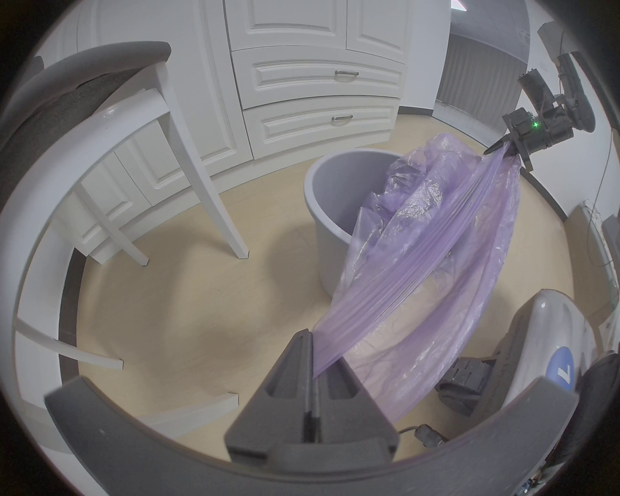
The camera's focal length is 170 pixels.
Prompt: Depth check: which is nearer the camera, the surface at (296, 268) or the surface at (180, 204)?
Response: The surface at (296, 268) is nearer the lens.

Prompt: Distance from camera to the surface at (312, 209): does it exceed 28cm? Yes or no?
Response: no

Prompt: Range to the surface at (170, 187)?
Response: 44.1cm, roughly.

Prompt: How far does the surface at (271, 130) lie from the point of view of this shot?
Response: That's 50.0cm.

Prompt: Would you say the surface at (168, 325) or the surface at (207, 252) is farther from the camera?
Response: The surface at (207, 252) is more distant.

